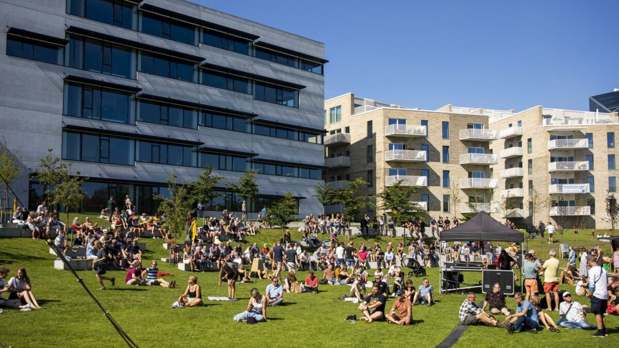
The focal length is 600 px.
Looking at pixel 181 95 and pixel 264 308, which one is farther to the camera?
pixel 181 95

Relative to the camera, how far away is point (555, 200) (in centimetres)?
7144

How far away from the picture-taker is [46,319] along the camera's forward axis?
1531 cm

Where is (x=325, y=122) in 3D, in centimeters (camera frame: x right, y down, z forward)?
(212, -674, 7869)

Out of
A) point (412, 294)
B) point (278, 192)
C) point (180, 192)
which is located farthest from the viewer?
point (278, 192)

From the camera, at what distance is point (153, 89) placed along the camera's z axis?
49594mm

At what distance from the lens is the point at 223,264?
24672 millimetres

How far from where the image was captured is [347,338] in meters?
14.5

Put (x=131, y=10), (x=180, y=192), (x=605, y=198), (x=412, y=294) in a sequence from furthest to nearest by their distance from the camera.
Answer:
(x=605, y=198) > (x=131, y=10) > (x=180, y=192) > (x=412, y=294)

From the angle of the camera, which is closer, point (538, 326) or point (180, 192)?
point (538, 326)

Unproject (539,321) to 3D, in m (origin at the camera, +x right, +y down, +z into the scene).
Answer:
(6.23, 3.99, 16.30)

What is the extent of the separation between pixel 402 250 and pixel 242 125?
23385 mm

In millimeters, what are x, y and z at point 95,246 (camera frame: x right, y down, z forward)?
(-9103, 3097, 25656)

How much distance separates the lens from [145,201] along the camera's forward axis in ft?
158

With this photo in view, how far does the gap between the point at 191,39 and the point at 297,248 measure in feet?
89.7

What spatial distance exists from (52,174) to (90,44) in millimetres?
15333

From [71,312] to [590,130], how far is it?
69.1 metres

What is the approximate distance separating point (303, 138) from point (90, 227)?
33557 mm

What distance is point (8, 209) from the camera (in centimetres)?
3769

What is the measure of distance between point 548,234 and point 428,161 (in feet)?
51.4

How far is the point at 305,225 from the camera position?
46.6 metres

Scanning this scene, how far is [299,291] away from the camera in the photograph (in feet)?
78.9

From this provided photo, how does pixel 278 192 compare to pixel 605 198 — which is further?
pixel 605 198
